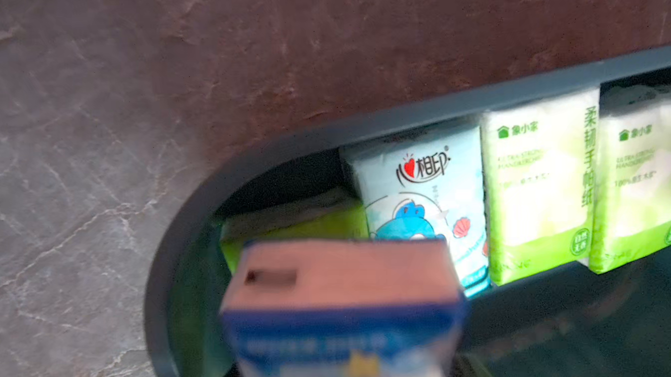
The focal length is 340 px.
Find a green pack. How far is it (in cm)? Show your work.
Position in the image: (651, 119)
Opposite edges: (642, 256), (656, 86)
Size in pixels = √((656 - 642)² + (256 - 86)²) = 171 px
True size ≈ 7.6 cm
Distance from the camera = focal length × true size / size in pixels = 340 × 7.6 / 171 = 15.1 cm
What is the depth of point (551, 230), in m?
0.145
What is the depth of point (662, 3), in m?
0.164
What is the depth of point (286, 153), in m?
0.075
